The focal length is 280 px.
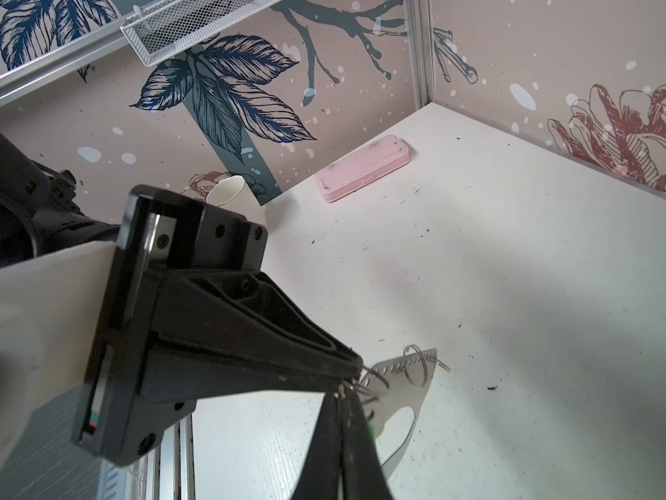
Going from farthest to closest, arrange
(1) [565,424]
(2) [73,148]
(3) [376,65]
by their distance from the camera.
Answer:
(3) [376,65] > (2) [73,148] > (1) [565,424]

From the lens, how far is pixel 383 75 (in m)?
0.694

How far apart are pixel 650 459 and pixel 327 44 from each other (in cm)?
75.6

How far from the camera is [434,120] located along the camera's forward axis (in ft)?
2.155

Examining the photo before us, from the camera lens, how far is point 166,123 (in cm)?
58.0

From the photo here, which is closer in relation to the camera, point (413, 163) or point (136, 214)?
point (136, 214)

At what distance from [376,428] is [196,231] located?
11.7 centimetres

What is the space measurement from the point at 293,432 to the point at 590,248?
44.5 centimetres

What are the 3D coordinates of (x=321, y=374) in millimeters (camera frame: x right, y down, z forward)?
(-4, 46, 112)

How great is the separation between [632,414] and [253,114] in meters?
0.733

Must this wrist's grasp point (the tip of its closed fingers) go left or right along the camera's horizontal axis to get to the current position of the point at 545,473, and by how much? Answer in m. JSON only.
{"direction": "right", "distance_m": 0.193}

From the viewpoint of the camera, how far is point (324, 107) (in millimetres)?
686

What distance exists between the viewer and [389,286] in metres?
0.431

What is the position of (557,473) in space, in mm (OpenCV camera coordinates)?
(207, 191, 253)

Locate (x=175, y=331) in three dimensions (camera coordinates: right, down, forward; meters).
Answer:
(-0.058, 0.028, 0.106)

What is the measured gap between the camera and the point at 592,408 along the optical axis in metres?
0.271

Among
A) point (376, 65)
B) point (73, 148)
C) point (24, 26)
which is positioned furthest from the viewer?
point (376, 65)

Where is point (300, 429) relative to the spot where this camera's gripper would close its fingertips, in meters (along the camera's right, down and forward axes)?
(-0.043, 0.158, 0.257)

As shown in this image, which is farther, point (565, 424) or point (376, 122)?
point (376, 122)

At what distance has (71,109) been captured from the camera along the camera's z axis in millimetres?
513

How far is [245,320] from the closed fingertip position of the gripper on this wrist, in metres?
0.046

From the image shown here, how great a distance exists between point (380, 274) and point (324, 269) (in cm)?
10.3

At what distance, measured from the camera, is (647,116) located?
0.375 m

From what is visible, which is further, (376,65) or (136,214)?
(376,65)

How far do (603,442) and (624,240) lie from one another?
9.46 inches

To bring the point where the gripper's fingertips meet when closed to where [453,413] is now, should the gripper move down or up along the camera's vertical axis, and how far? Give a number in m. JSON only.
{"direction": "down", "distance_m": 0.118}

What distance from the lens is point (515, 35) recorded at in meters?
0.481
